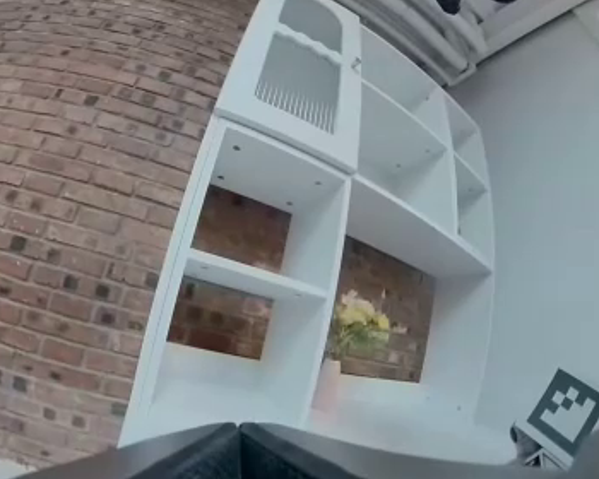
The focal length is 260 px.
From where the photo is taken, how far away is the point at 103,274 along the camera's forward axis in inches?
19.97

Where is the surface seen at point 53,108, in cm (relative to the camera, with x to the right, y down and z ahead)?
(-66.0, -42.2, 51.0)

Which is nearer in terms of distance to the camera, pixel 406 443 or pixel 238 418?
pixel 238 418

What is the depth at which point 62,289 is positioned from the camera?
443mm

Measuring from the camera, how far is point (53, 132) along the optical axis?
1.643ft

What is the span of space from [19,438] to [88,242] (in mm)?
566

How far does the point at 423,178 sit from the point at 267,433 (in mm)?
943

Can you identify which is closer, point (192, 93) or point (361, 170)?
point (192, 93)

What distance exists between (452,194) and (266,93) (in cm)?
60.5

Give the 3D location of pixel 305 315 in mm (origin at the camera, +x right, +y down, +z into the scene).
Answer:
(15, 144, 482)

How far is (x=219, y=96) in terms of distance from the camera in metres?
0.421

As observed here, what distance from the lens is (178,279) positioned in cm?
32.9

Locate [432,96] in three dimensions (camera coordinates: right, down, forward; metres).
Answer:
(0.520, -0.552, 0.950)

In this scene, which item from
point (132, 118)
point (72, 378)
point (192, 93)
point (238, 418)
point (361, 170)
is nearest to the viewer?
point (238, 418)

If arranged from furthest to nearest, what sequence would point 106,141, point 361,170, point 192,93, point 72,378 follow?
point 361,170
point 192,93
point 106,141
point 72,378

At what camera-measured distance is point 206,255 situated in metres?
0.355

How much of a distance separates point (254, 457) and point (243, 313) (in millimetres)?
618

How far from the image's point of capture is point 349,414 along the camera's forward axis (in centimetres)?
53.9

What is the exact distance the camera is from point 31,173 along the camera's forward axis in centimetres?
45.1

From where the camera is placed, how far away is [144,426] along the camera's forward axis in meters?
0.217

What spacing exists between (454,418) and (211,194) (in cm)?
105.3

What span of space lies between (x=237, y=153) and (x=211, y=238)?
26.6cm

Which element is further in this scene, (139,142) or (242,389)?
(139,142)
